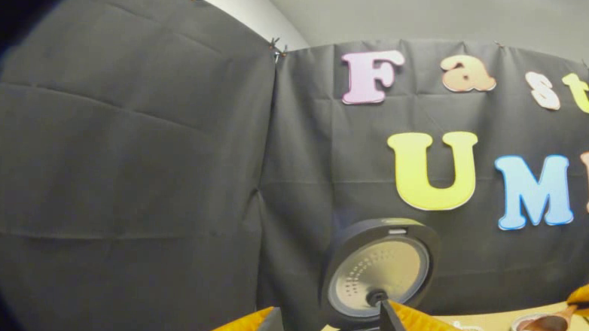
What distance separates the spot at pixel 334,232 from the camera?
Answer: 0.840 m
What depth does the camera see the spot at pixel 231,33 at?
Answer: 0.974 m
How much further from the camera does the spot at pixel 353,26 appear to be than the spot at pixel 241,43?
Answer: 1.281 m
Check: the spot at pixel 372,21 nearer than 1 m to camera? (Y/N)
Answer: N
How much distance separates the camera from the spot at pixel 253,135?
Answer: 1.019 m
i need the depth for the spot at pixel 285,147
Answer: 1.013 m
Could you work out the distance between the spot at pixel 253,135 and the spot at pixel 353,26?
Answer: 2.290 m
